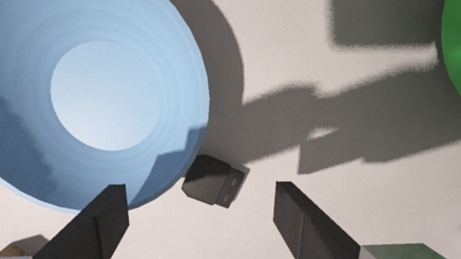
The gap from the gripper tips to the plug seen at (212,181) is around 33 mm.
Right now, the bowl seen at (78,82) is 103 mm from the gripper tips.
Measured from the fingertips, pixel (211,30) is 102 mm away.
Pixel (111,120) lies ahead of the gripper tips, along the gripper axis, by 37 mm.
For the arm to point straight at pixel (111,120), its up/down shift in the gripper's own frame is 39 mm up.
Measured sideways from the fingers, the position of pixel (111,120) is 57 mm left.
